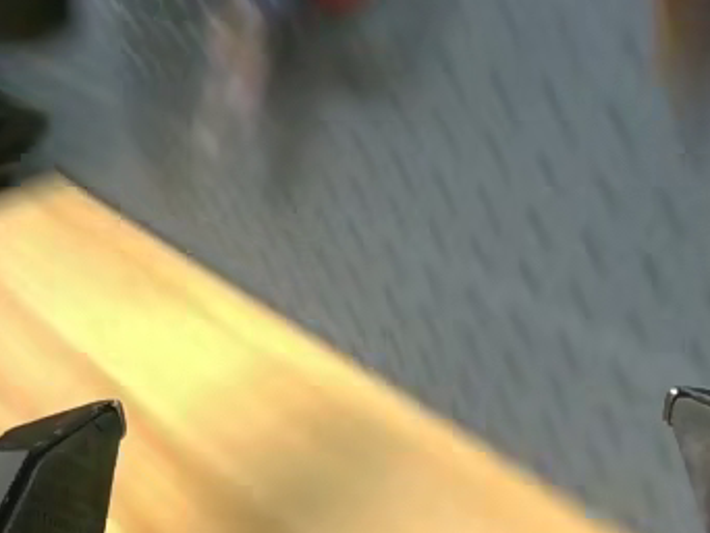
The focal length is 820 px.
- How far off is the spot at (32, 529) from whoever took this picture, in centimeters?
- 7.4 centimeters.
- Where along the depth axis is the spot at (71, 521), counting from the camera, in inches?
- 3.3 inches.
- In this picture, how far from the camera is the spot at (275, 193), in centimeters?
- 42.5 centimeters.
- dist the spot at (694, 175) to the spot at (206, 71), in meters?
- 0.254 meters.
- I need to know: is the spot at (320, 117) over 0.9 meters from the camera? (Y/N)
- N.
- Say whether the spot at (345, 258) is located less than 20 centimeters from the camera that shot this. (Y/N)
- N.
